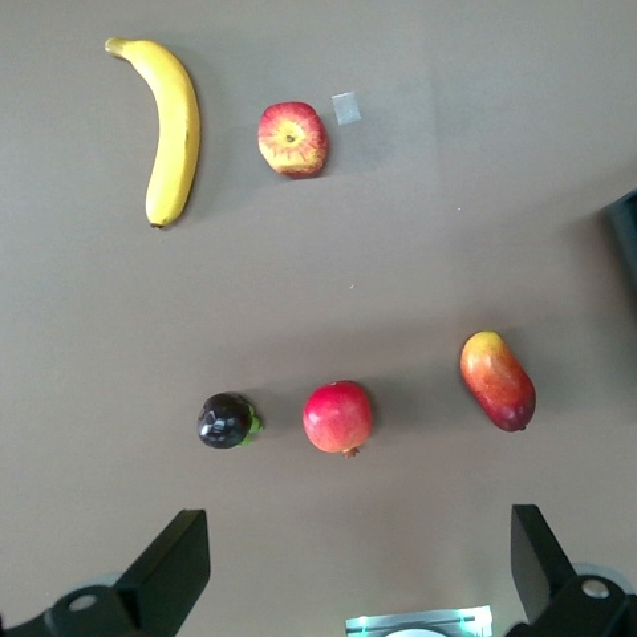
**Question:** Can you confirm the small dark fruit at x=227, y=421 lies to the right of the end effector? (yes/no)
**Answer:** No.

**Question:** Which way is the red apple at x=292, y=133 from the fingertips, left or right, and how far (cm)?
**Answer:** left by 9.0

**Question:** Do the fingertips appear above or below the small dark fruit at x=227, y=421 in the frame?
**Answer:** Below.

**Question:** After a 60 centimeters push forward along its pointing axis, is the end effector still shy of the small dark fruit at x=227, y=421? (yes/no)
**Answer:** No.

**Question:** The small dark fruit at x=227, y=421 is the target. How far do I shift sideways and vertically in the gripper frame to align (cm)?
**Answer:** left by 17.7, down by 8.1

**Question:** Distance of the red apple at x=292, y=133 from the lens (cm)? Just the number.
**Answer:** 49.5

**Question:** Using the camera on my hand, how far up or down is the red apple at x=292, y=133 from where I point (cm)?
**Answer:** up by 21.7

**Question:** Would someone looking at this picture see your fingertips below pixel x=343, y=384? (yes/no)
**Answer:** Yes.

